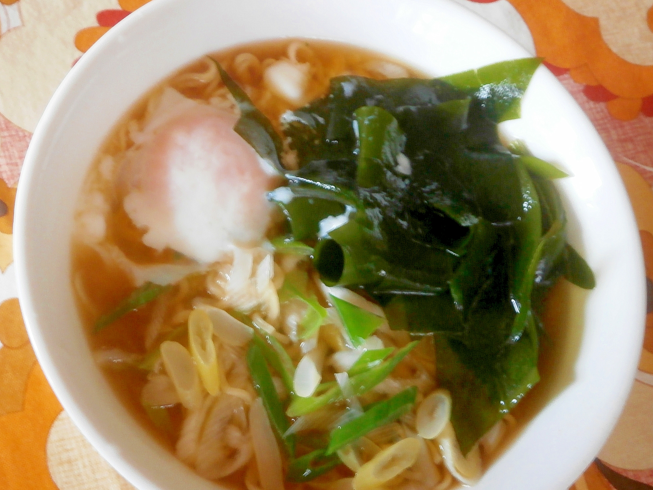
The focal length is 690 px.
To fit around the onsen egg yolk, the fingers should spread 4.5 centimetres.
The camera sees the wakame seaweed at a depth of 20.6 centimetres.
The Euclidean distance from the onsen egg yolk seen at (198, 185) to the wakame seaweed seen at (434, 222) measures 7.5 centimetres.
